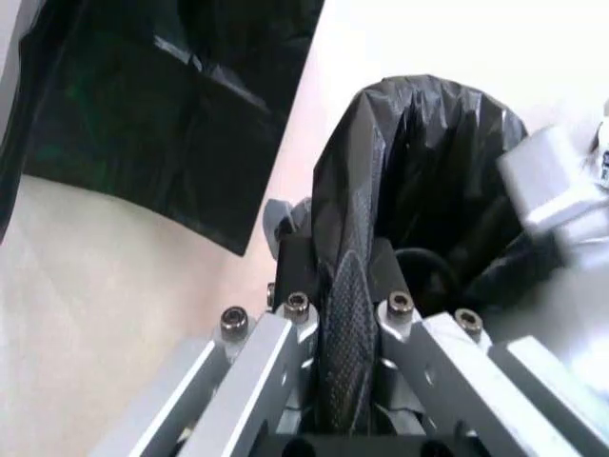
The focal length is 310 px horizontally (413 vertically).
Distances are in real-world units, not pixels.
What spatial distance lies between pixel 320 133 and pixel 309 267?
1.003ft

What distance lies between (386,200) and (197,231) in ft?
0.693

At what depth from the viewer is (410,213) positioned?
143 millimetres

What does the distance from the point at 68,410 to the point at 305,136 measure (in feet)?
1.203

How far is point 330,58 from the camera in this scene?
0.367 meters

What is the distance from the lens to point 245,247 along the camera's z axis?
0.319 m

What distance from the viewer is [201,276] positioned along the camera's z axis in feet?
1.261

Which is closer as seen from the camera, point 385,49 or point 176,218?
point 176,218

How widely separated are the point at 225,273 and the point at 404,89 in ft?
1.057

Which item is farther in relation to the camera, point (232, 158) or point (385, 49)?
point (385, 49)

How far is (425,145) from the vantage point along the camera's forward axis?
0.424 ft

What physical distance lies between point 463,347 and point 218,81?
0.793 ft

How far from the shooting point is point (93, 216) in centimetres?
29.6

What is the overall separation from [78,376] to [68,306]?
0.072 metres

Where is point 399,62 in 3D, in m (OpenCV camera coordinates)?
(0.133, -0.171, 0.419)

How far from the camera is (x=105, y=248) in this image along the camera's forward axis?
0.310 m

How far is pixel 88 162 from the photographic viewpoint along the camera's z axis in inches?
9.63

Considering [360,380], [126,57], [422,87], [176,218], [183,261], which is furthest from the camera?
[183,261]

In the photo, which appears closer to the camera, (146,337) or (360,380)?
(360,380)

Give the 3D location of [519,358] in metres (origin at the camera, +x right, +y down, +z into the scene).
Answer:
(0.052, 0.023, 0.072)

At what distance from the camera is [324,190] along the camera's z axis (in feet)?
0.400

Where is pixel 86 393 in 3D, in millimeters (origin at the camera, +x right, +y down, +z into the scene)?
(-250, 143, 350)

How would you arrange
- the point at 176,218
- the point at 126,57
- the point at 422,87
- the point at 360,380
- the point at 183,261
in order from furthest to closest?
the point at 183,261 → the point at 176,218 → the point at 126,57 → the point at 422,87 → the point at 360,380
